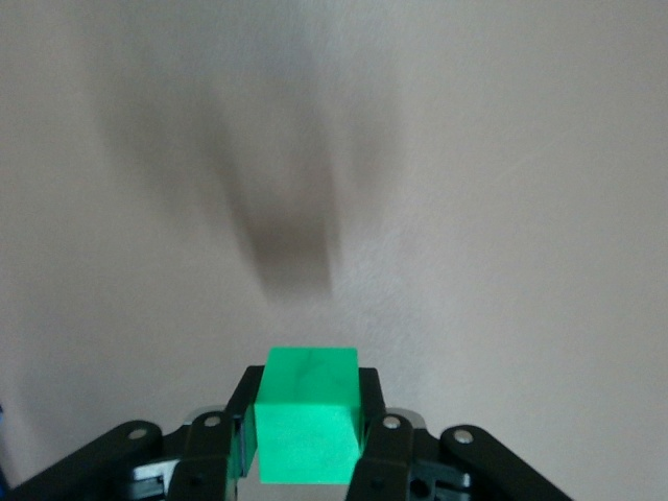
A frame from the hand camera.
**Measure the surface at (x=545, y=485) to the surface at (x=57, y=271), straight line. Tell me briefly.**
roughly 23.6 centimeters

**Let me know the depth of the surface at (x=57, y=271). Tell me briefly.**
About 21.5 centimeters from the camera.

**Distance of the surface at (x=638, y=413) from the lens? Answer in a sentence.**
That's 25.3 centimeters.

